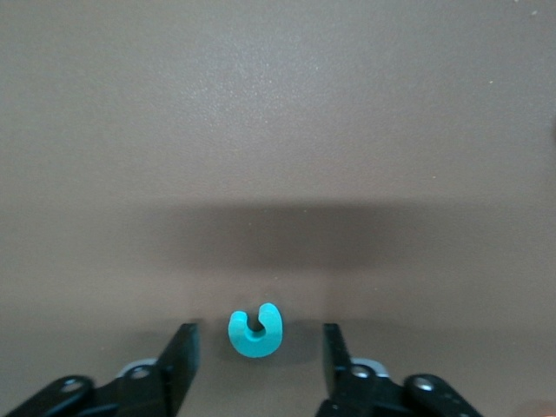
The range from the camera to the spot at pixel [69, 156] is 14.8 cm.
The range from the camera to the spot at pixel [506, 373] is 16.1 cm.
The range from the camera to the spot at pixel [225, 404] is 16.6 cm.
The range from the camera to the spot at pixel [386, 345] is 16.0 cm.
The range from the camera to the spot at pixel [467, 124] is 14.3 cm.
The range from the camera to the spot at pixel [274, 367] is 16.3 cm.
